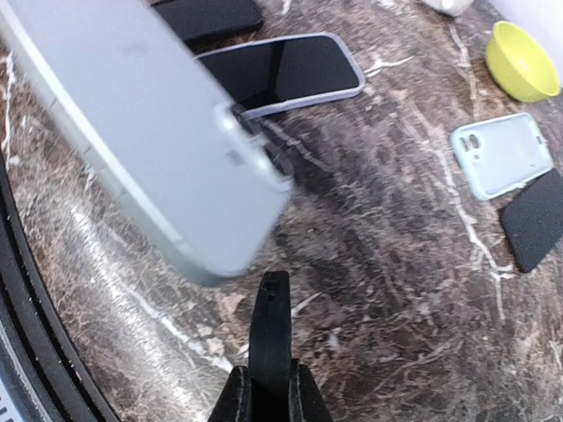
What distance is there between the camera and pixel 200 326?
0.685 feet

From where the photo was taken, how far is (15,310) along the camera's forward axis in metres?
0.188

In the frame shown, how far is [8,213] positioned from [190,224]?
26.2 cm

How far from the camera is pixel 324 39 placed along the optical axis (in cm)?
27.8

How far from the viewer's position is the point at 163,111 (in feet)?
0.239

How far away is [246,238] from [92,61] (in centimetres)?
5.7

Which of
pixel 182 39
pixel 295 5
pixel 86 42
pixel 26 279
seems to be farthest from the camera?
pixel 295 5

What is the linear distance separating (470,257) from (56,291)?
1.138ft

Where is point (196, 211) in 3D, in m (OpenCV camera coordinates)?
(-0.018, 0.000, 0.065)

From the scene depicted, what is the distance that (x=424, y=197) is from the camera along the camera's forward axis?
0.259 meters

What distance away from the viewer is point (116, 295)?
0.674 ft

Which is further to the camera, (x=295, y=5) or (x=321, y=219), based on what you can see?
(x=295, y=5)

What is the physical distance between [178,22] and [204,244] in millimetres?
291

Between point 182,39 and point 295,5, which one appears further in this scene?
point 295,5

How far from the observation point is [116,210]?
22.2 centimetres

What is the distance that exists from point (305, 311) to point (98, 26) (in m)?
0.208

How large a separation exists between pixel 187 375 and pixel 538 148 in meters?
0.433

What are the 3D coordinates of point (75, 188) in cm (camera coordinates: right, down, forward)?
(-16.7, -1.9, 22.1)

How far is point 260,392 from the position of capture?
0.247ft

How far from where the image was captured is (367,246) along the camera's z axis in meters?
0.240

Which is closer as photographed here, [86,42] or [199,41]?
[86,42]

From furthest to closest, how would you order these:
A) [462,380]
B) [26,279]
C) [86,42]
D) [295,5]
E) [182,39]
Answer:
[295,5]
[182,39]
[462,380]
[26,279]
[86,42]

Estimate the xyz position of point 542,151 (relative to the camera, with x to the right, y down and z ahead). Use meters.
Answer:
(0.316, -0.073, 0.294)
